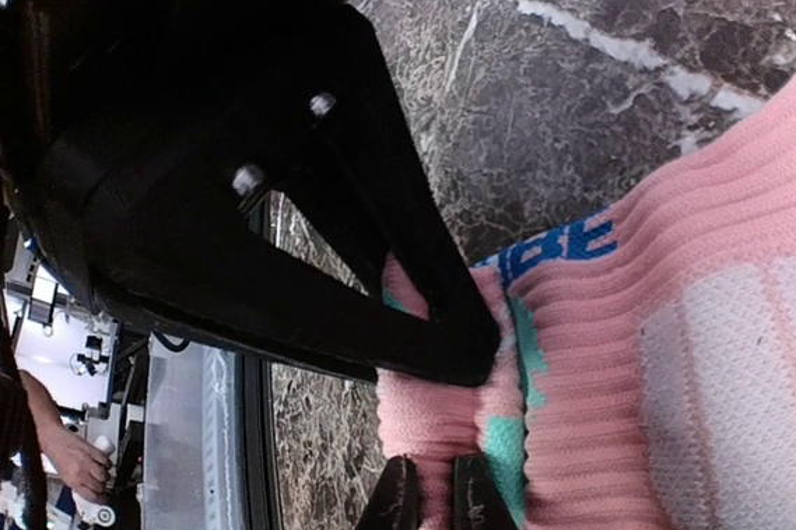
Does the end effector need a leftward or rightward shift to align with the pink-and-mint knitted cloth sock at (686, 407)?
From what I can see, right.

